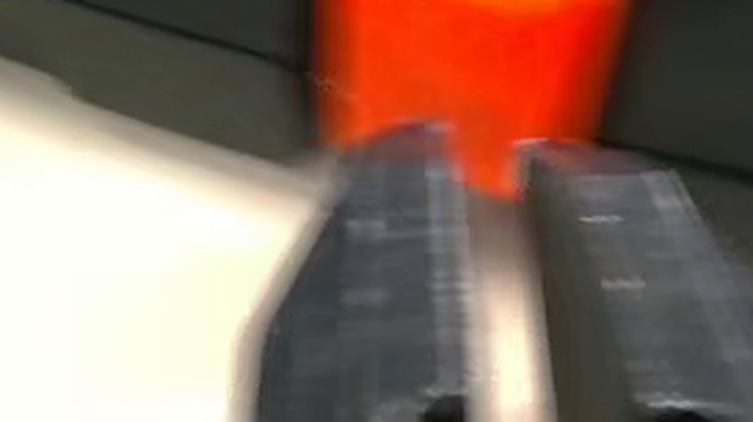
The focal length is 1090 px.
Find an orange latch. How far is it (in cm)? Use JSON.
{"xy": [434, 28], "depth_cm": 10.2}
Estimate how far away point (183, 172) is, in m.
0.16
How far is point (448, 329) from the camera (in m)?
0.06
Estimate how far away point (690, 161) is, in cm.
10.9
